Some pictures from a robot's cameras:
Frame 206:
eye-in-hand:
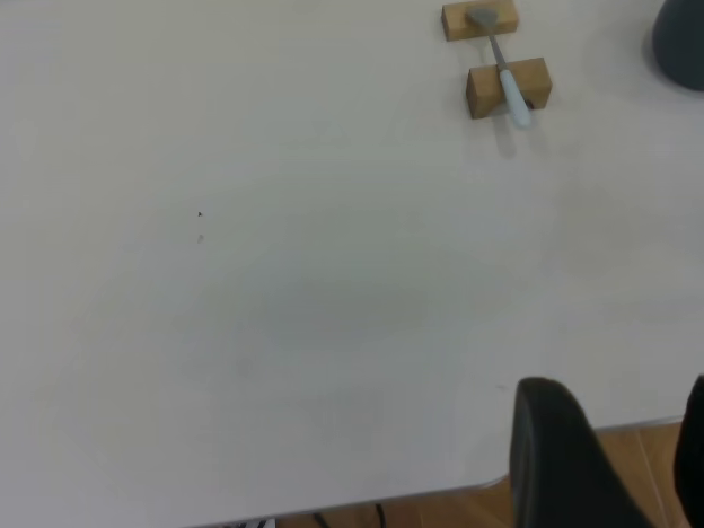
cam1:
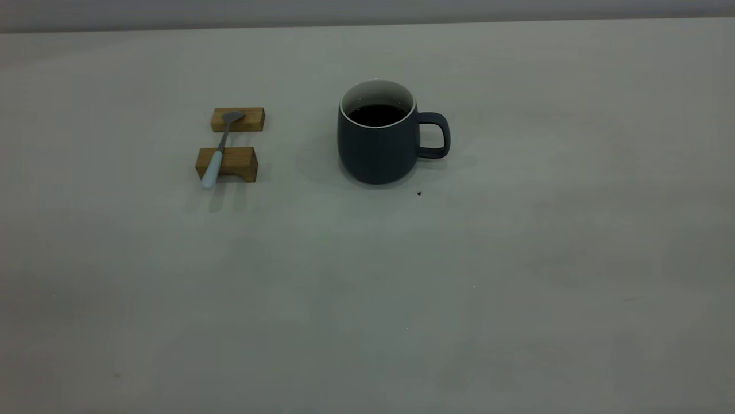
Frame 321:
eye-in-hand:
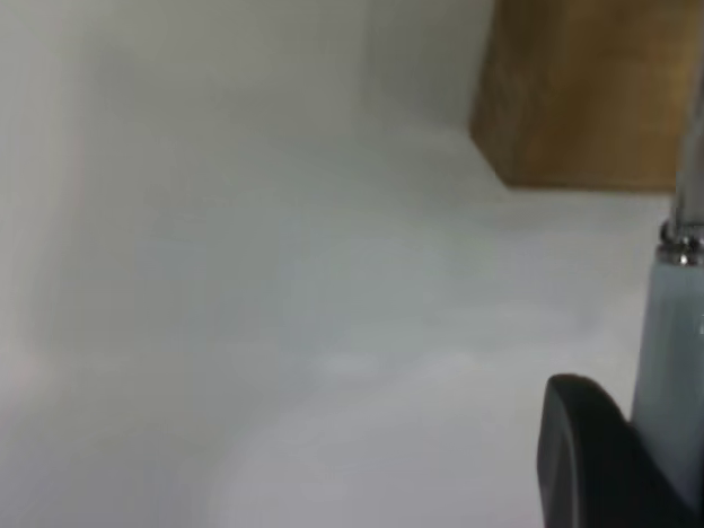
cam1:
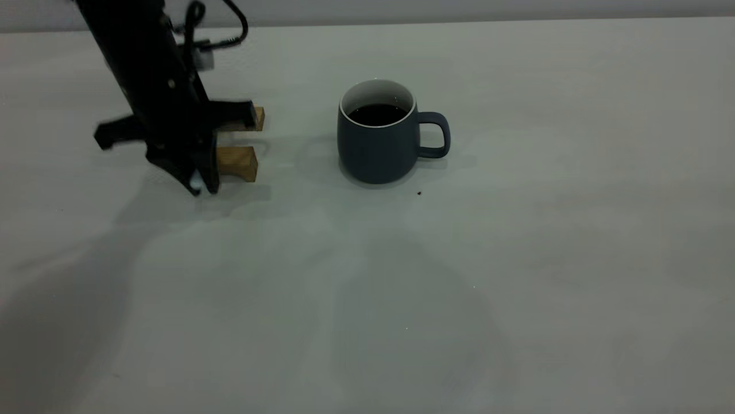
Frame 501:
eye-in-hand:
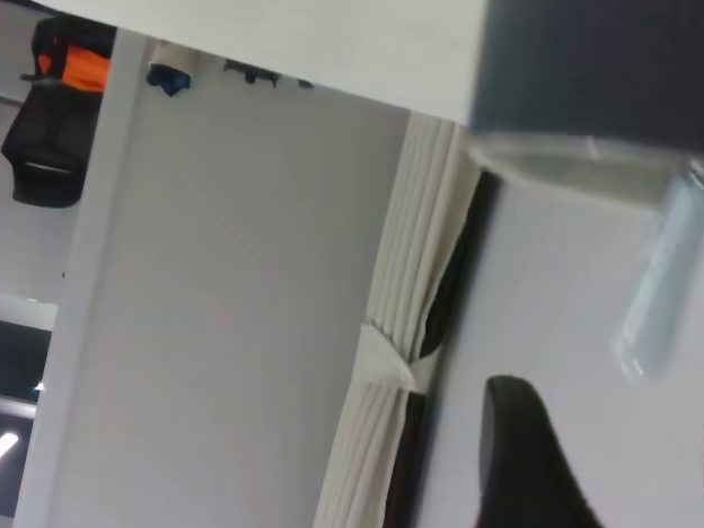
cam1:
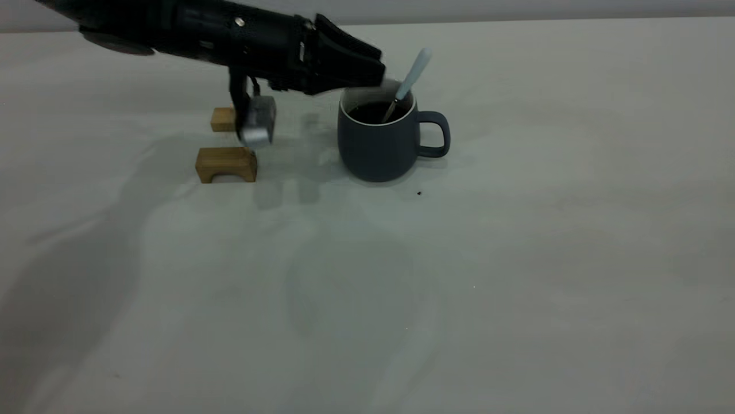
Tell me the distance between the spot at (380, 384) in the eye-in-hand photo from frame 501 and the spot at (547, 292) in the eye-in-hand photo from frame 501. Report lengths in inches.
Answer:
16.0
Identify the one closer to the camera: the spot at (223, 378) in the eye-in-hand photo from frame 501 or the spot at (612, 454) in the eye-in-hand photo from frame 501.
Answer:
spot at (612, 454) in the eye-in-hand photo from frame 501
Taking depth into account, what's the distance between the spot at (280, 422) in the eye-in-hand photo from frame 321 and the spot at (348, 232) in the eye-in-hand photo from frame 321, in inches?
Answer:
2.5
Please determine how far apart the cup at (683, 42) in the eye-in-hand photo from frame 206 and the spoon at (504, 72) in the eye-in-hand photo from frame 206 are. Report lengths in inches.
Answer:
5.6
